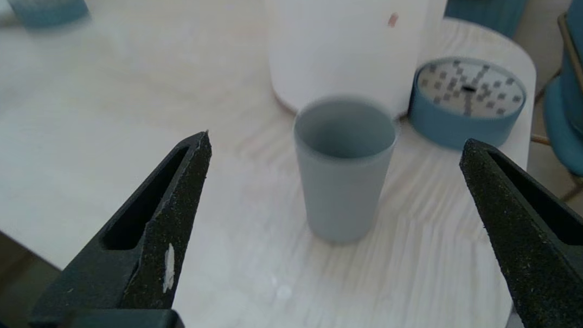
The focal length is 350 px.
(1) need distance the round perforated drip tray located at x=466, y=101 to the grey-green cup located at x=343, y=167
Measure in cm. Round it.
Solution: Roughly 23 cm.
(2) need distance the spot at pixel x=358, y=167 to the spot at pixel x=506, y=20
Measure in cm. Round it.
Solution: Roughly 115 cm.
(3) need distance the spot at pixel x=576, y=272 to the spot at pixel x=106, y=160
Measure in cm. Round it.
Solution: Roughly 46 cm.
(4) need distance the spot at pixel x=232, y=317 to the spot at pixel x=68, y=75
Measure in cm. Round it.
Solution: Roughly 53 cm.
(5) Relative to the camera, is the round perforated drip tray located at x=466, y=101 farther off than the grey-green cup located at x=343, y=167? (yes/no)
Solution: yes
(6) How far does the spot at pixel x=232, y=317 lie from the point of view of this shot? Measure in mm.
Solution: It's about 284 mm away.
